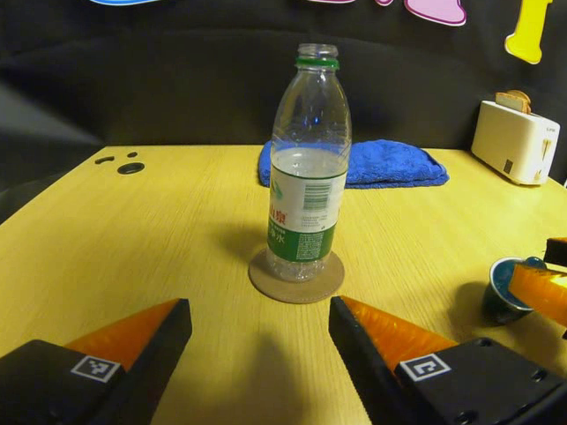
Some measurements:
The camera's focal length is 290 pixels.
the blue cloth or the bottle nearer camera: The bottle.
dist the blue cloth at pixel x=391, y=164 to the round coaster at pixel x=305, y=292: 28.4cm.
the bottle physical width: 5.5cm.
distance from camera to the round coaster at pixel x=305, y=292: 23.3cm.
